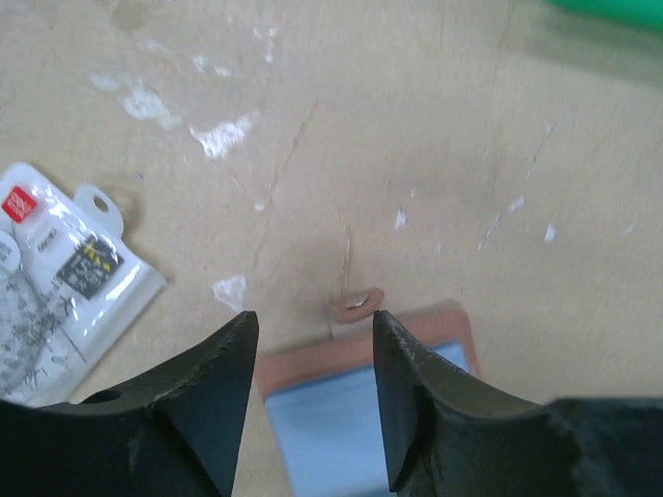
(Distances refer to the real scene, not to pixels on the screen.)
point <140, 409> / point <363, 244> distance: 5 inches
measured depth of point <186, 205>: 7 inches
direct distance point <611, 348>–point <186, 205>: 8 inches
further back: point <140, 409> or point <143, 195>: Point <143, 195>
distance camera to point <86, 294>: 7 inches
point <363, 244> camera range: 7 inches
estimated depth of point <321, 201>: 7 inches
point <611, 348> observed depth: 8 inches
